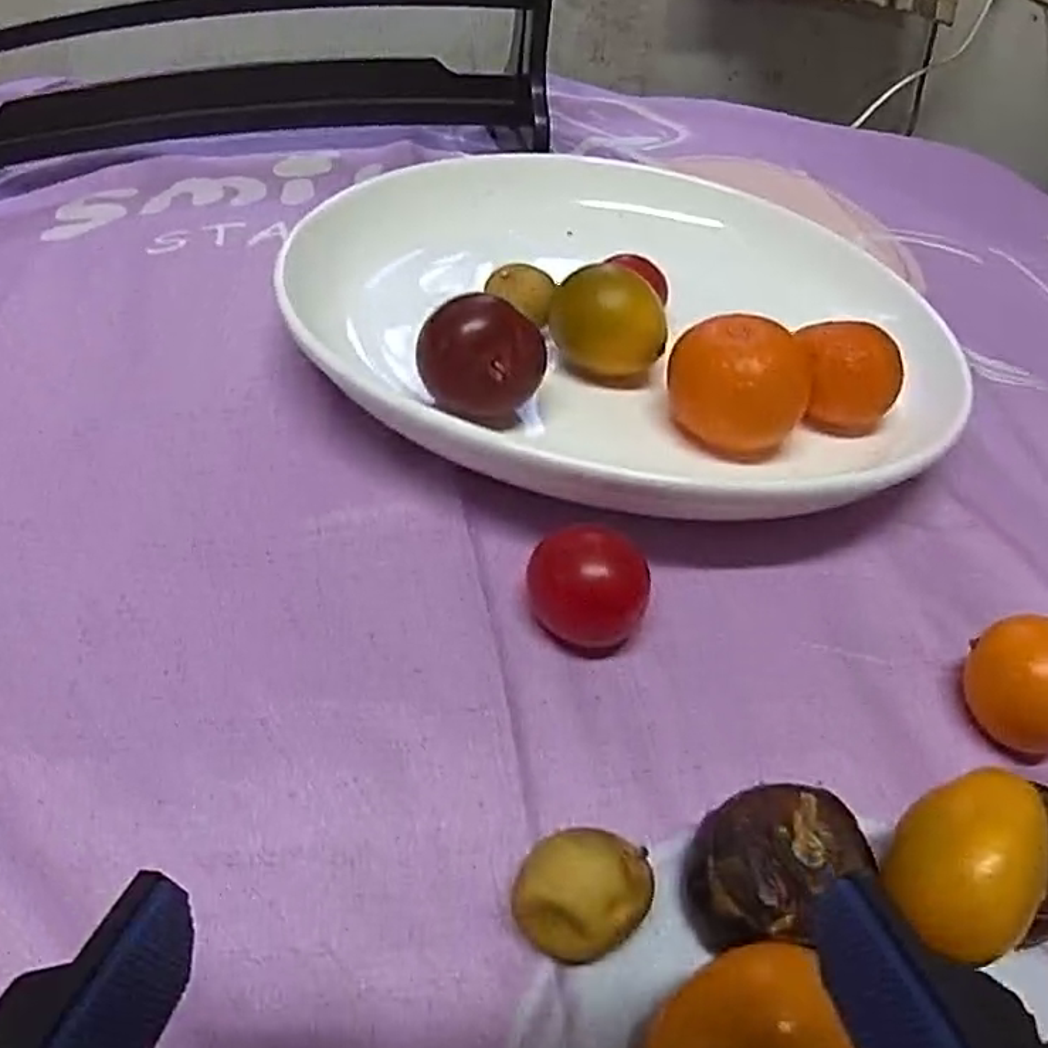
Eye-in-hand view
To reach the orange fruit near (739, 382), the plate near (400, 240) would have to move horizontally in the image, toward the right.
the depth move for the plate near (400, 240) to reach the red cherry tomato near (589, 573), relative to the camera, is closer
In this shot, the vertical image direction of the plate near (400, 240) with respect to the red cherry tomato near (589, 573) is up.
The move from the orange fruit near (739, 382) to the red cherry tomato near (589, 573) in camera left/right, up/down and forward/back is 5 cm to the left, 6 cm down and 4 cm back.
